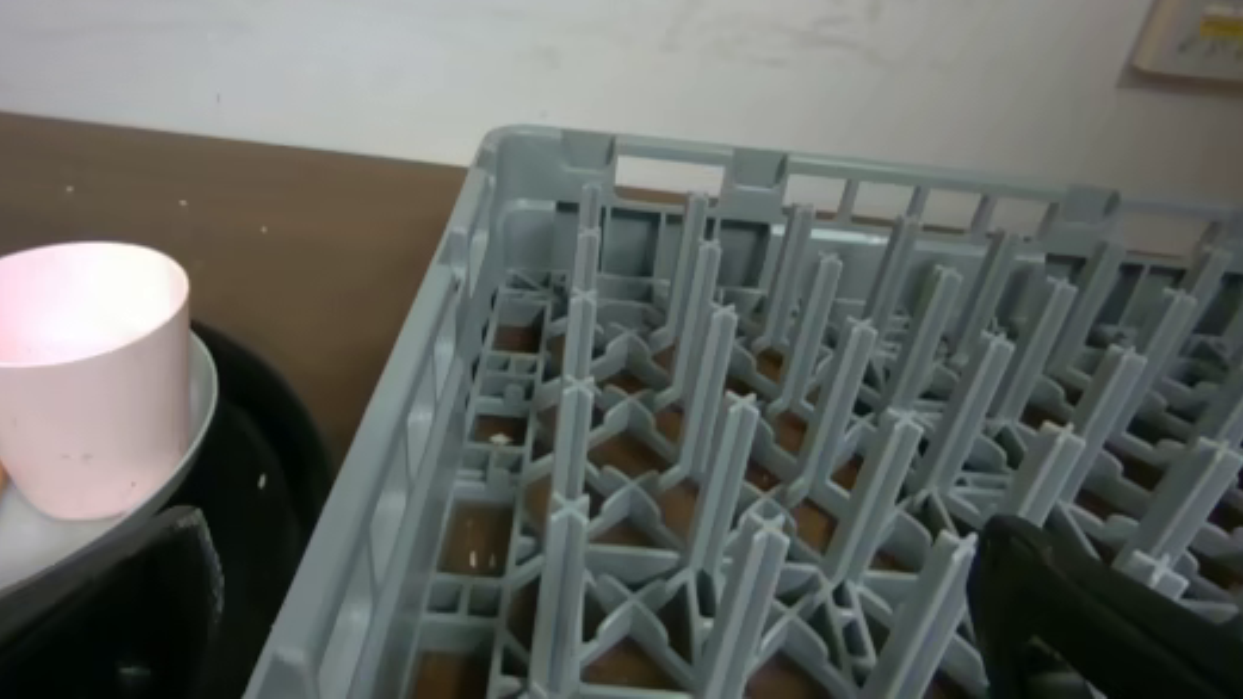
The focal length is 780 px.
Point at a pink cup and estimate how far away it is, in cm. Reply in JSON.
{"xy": [56, 328], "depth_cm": 29.3}
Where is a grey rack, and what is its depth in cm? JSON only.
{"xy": [671, 530], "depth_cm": 30.0}
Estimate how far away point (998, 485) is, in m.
0.338
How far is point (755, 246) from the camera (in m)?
0.456
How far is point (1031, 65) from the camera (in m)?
0.572
